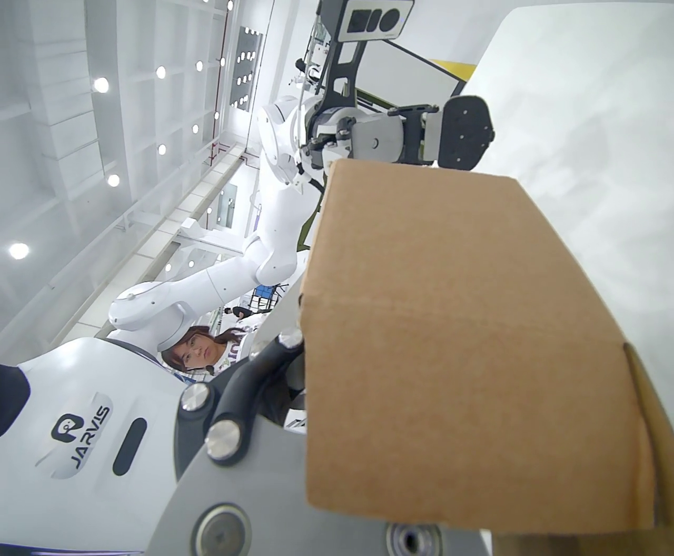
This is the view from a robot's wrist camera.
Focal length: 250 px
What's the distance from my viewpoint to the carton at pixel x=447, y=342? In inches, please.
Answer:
That's 2.0 inches.
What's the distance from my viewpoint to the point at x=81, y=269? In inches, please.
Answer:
That's 154.8 inches.
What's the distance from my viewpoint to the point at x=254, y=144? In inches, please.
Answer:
That's 258.7 inches.
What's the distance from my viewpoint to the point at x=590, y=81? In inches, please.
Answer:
That's 9.2 inches.
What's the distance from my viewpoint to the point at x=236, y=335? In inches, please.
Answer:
That's 42.7 inches.
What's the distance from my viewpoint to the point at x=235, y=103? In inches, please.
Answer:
That's 242.5 inches.
